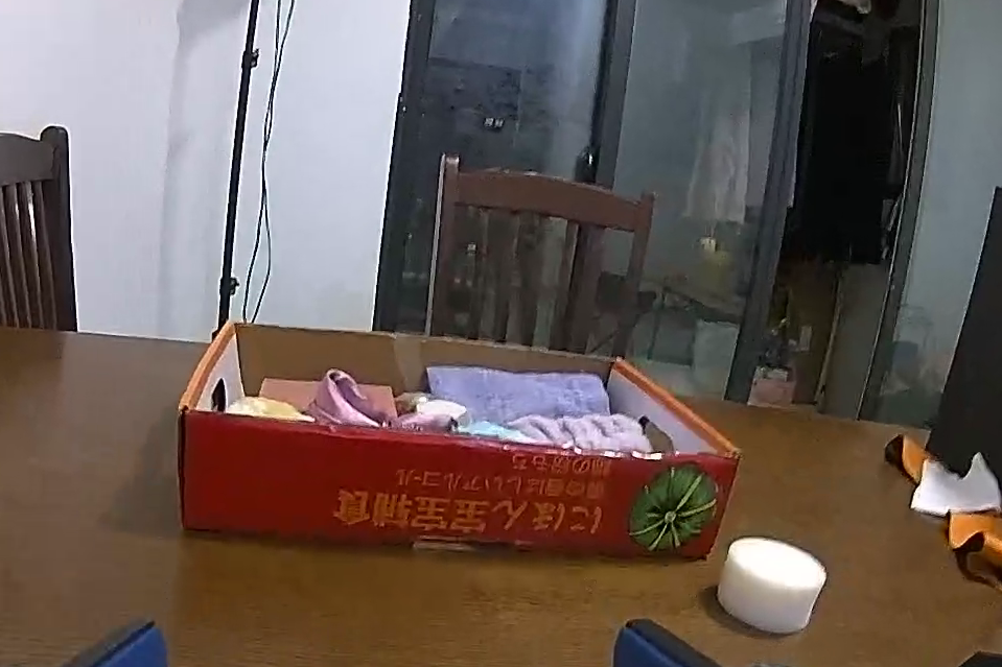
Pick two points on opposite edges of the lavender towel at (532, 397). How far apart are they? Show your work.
True size ≈ 14.0 cm
Edges: (430, 392), (608, 402)
Size in pixels = sqrt((608 - 430)^2 + (402 - 392)^2) = 178 px
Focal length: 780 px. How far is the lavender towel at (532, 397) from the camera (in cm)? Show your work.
Distance from the camera = focal length * true size / size in pixels = 780 * 14.0 / 178 = 61.3 cm
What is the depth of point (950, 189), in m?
2.02
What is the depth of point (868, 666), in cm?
35.1
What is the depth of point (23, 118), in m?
1.03
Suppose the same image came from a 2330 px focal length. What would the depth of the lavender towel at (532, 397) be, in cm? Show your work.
Distance from the camera = focal length * true size / size in pixels = 2330 * 14.0 / 178 = 183.3 cm
